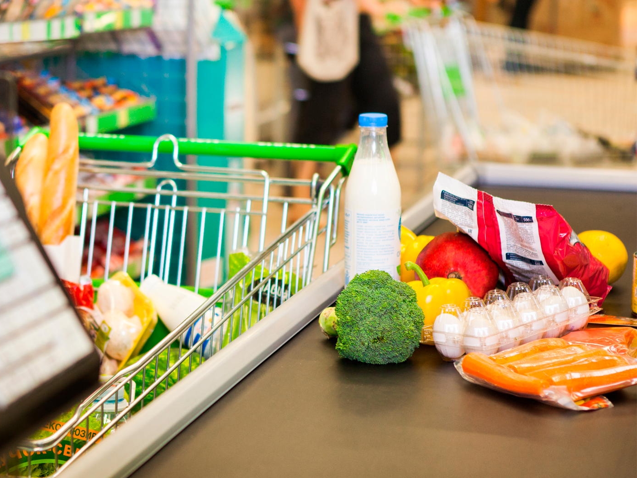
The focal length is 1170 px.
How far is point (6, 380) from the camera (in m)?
1.004
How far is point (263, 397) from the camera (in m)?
1.429
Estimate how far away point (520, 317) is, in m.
1.512
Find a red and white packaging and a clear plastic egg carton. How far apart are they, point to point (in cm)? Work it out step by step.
Red and white packaging: at (518, 236), depth ~ 160.8 cm
Clear plastic egg carton: at (511, 316), depth ~ 151.8 cm
Difference across the image ~ 11.0 cm
Depth difference = 160.8 - 151.8 = 9.0 cm
Distance = sqrt(difference across the image**2 + depth difference**2) = sqrt(11.0**2 + 9.0**2) = 14.2 cm
